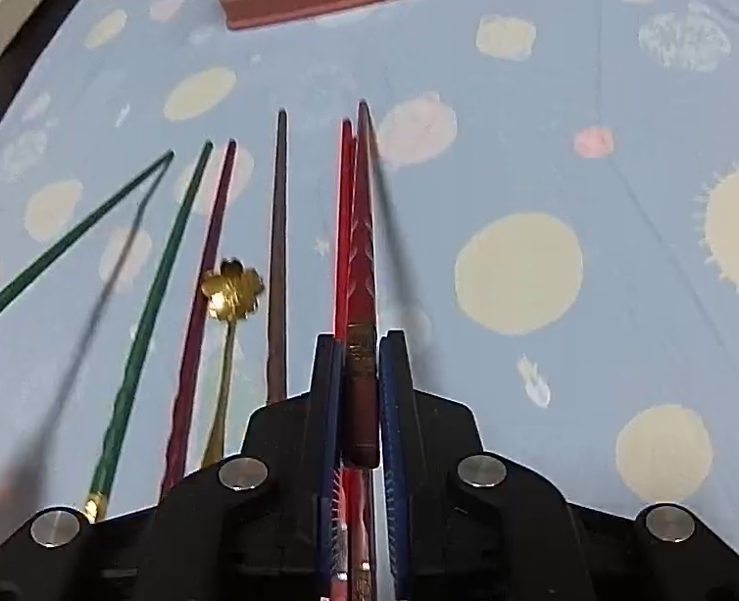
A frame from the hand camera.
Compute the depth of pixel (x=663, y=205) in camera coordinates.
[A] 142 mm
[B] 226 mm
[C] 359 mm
B

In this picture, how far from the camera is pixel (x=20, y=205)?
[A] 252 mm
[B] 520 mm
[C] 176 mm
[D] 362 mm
D

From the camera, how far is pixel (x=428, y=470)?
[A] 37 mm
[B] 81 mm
B

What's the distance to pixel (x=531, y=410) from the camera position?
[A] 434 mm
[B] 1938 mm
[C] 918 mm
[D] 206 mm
D

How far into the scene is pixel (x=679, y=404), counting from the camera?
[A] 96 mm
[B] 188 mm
B

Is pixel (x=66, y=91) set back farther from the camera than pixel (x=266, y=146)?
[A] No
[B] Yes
B

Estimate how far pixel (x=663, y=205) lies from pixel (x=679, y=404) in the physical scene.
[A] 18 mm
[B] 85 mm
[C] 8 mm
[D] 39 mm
B

